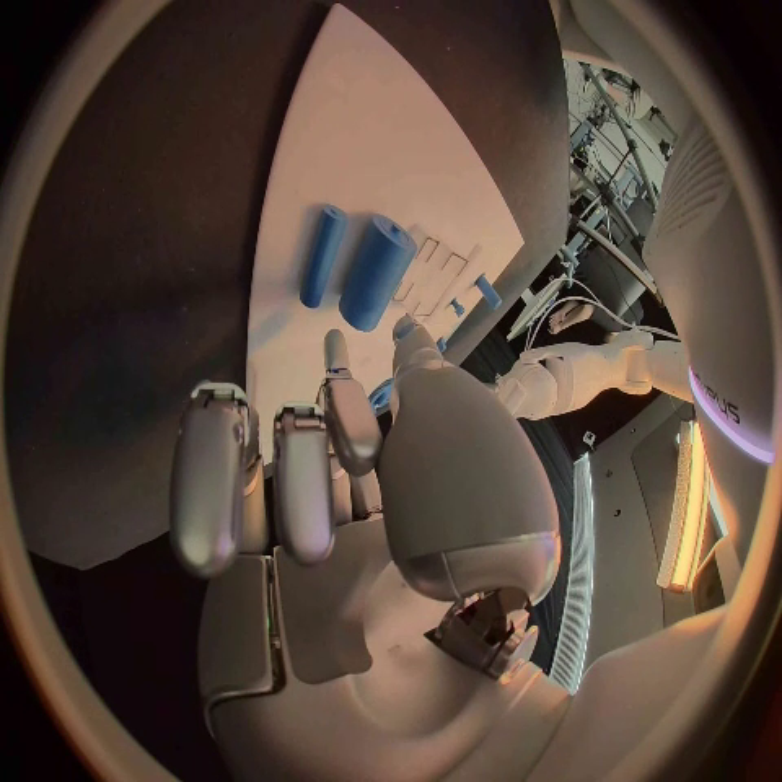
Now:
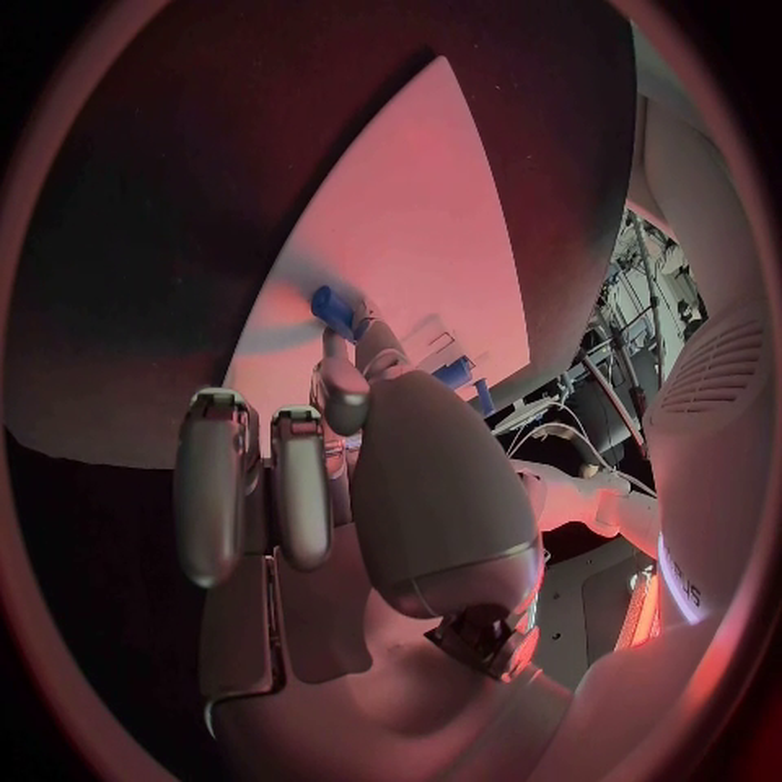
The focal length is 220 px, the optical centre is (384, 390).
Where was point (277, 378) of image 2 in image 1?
[291, 354]
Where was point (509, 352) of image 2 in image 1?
[500, 240]
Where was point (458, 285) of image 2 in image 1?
[426, 191]
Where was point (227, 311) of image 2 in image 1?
[229, 313]
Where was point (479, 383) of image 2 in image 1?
[480, 281]
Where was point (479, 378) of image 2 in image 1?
[478, 275]
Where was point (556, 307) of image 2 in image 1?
[531, 177]
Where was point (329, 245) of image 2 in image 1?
[298, 206]
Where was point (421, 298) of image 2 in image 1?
[395, 218]
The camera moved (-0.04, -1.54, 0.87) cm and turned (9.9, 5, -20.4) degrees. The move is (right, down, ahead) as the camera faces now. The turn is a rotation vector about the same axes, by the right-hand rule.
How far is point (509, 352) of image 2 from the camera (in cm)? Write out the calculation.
In image 1: (500, 240)
Lens distortion: too large to triangulate
Depth by eye ~ 26.6 cm
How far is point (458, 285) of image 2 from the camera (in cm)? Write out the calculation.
In image 1: (426, 191)
Lens distortion: too large to triangulate
Depth by eye ~ 13.8 cm
